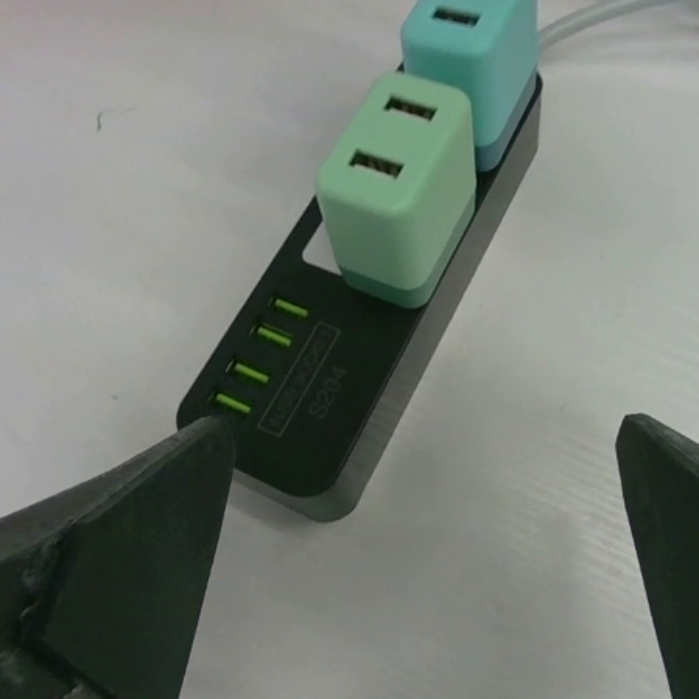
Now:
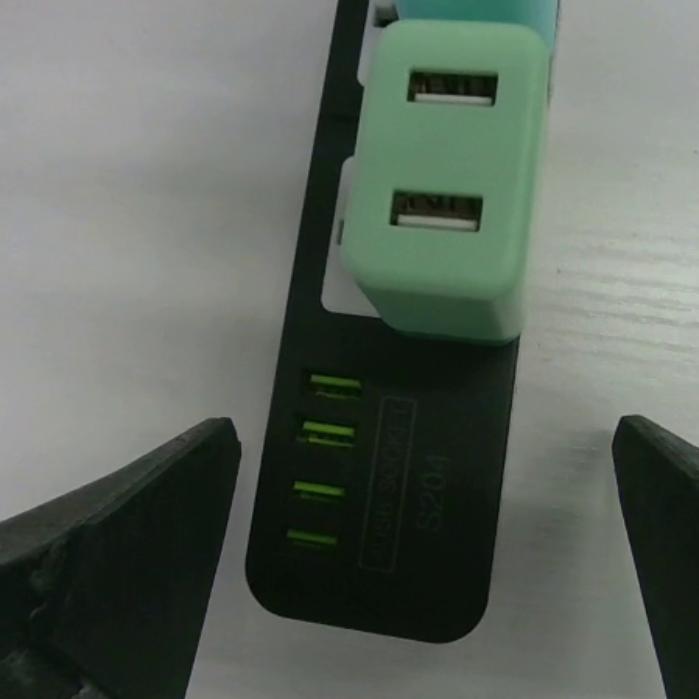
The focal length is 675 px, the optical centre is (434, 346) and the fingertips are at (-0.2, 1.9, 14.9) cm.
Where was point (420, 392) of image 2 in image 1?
[345, 327]
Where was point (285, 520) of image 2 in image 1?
[219, 386]
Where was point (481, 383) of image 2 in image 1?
[389, 331]
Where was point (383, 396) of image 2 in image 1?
[319, 322]
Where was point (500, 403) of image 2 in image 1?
[397, 347]
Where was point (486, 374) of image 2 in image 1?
[394, 326]
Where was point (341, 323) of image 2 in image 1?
[311, 271]
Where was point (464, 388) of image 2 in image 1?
[376, 331]
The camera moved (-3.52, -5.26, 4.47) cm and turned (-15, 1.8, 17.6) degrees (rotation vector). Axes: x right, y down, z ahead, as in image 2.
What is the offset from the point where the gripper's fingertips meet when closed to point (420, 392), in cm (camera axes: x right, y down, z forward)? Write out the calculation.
In image 1: (345, 327)
Lens distortion: small
Corrected for the turn = (345, 327) rotated by (15, -1.8, -17.6) degrees = (290, 180)
Parallax in y = 180 - 392 = -212 px
Pixels from centre = 180 - 346 = -166 px
Depth = (focal length * move down - pixels from centre * move ahead) / parallax = (675 * (-5.26) - (-166) * 4.47) / (-212) = (-3550.5 - (-742.02)) / (-212) = -2808.48 / (-212) = 13.2 cm
Right of the camera = (x - centre x) * depth / focal length = (420 - 434) * 13.2 / 675 = -0.3 cm
Down from the camera = (y - centre y) * depth / focal length = (392 - 346) * 13.2 / 675 = 0.9 cm
Offset = (right, down, depth) - fingertips = (-0.3, 0.9, 13.2) - (-0.2, 1.9, 14.9) = (-0.1, -1.0, -1.7) cm
Between the fingers? no
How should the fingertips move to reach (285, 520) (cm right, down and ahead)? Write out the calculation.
In image 1: (219, 386)
Lens distortion: small
Corrected for the turn = (219, 386) rotated by (15, -1.8, -17.6) degrees = (190, 278)
Parallax in y = 278 - 520 = -242 px
Pixels from centre = 278 - 346 = -68 px
Depth = (focal length * move down - pixels from centre * move ahead) / parallax = (675 * (-5.26) - (-68) * 4.47) / (-242) = (-3550.5 - (-303.96)) / (-242) = -3246.54 / (-242) = 13.4 cm
Right of the camera = (x - centre x) * depth / focal length = (285 - 434) * 13.4 / 675 = -3.0 cm
Down from the camera = (y - centre y) * depth / focal length = (520 - 346) * 13.4 / 675 = 3.5 cm
Offset = (right, down, depth) - fingertips = (-3.0, 3.5, 13.4) - (-0.2, 1.9, 14.9) = (-2.8, 1.6, -1.5) cm
Between the fingers? maybe
